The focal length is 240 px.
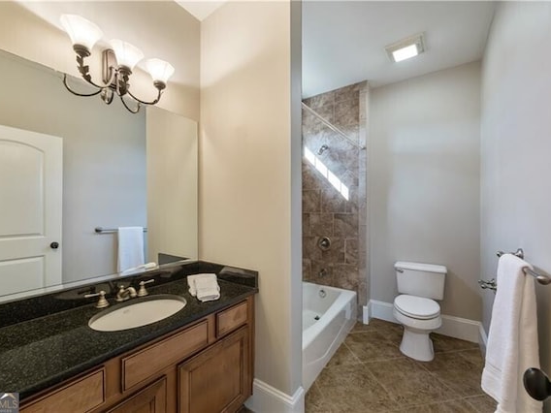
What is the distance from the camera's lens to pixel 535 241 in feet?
3.73

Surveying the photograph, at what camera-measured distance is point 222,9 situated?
178 cm

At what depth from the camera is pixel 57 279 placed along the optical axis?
3.94ft

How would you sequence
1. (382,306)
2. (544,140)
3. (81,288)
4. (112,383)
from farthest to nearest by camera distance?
(382,306)
(81,288)
(544,140)
(112,383)

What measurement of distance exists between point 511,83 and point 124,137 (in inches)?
92.6

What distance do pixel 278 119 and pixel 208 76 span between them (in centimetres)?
80

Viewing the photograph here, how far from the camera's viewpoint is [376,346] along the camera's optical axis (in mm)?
2345

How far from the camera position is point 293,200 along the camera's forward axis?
1472 millimetres

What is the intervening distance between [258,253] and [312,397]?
3.64 feet

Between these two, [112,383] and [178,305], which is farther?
[178,305]

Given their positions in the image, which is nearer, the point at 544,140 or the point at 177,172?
the point at 544,140

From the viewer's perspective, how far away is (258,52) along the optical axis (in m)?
1.58

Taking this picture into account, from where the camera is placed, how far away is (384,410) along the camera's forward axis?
162cm

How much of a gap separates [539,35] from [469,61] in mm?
1669

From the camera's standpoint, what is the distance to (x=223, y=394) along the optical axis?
1349 mm

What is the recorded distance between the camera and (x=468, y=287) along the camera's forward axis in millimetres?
2498

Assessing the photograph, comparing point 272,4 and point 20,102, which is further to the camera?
point 272,4

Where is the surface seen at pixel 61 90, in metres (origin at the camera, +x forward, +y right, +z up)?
(1.22, -1.11, 0.60)

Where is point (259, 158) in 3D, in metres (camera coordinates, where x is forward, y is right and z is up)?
(1.57, -0.11, 0.31)

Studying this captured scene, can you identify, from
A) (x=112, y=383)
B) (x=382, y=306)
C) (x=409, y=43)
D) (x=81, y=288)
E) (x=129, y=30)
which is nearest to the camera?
(x=112, y=383)

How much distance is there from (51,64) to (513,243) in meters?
2.67

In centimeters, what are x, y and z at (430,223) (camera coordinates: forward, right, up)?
(264, 165, -18)

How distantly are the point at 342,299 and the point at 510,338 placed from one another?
1732 millimetres
